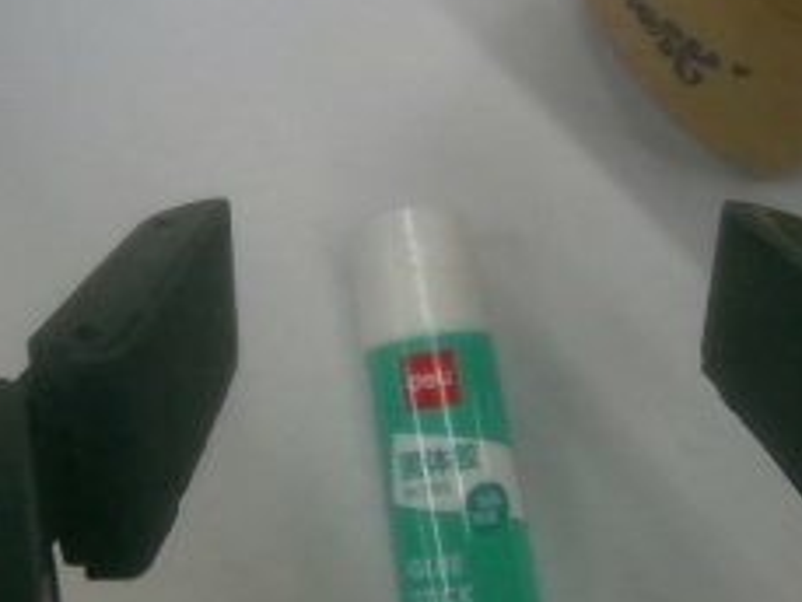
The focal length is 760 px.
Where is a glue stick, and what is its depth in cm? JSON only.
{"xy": [443, 421], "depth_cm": 13.7}
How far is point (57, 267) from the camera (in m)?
0.183
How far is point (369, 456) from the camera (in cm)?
16.0
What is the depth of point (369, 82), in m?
0.192
